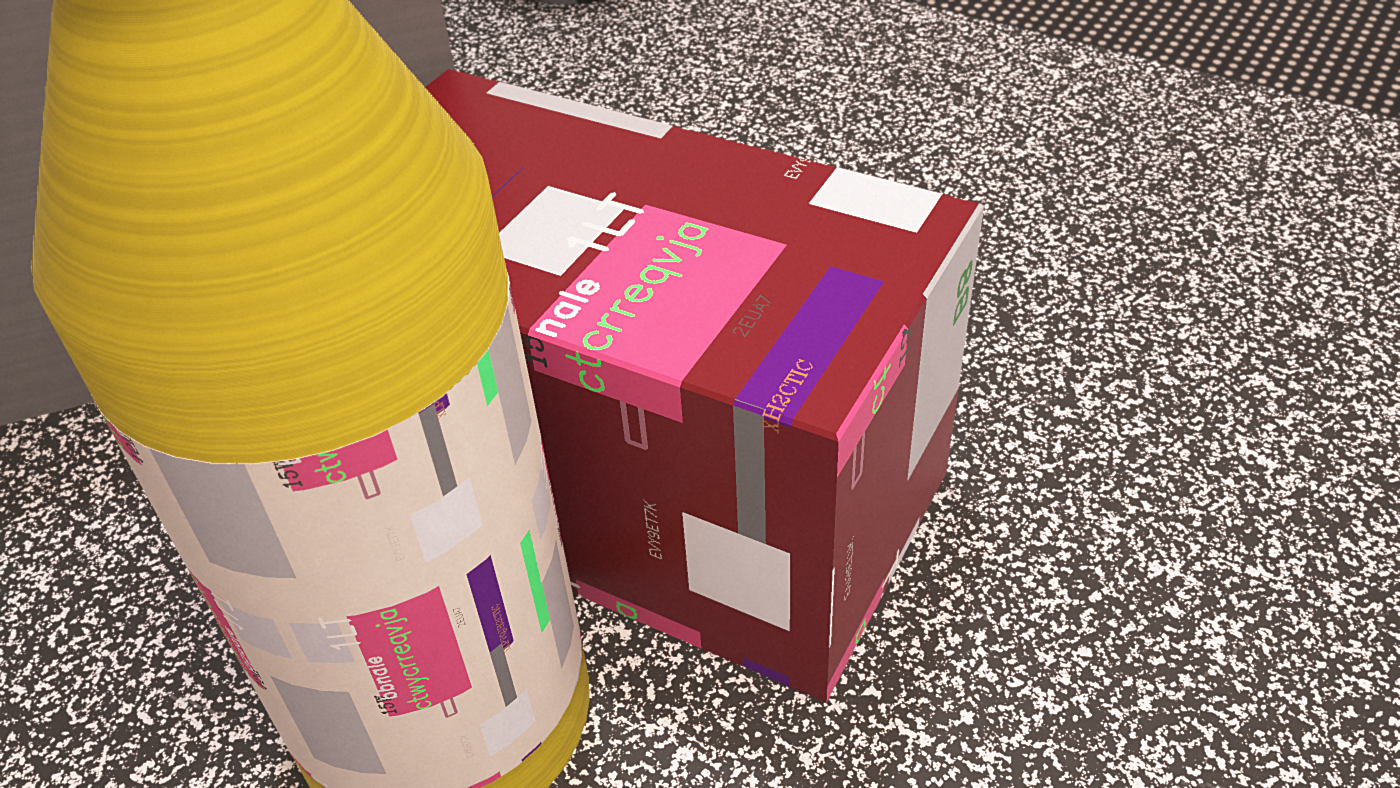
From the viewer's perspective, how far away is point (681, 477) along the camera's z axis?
0.22 metres

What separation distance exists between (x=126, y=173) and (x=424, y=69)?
0.536ft

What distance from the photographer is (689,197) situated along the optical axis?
9.44 inches

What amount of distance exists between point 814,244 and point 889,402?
3.4 centimetres

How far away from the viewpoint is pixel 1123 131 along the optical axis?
38.8cm

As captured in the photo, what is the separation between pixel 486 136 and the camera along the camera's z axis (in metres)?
0.26

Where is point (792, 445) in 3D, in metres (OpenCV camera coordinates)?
(0.015, 0.008, 0.198)

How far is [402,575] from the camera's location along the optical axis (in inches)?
6.94

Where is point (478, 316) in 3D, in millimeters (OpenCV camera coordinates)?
(-30, -10, 164)

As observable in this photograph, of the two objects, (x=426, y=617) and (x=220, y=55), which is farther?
(x=426, y=617)

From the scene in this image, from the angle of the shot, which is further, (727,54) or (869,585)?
(727,54)

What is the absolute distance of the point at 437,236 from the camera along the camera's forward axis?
153 millimetres

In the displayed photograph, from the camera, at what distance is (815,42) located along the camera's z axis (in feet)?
1.44

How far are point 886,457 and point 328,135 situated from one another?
122mm

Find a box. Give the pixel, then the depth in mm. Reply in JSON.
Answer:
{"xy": [726, 368], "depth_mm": 204}

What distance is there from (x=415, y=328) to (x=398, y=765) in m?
0.09

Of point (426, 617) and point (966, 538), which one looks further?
point (966, 538)

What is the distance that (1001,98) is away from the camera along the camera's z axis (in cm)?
40.6
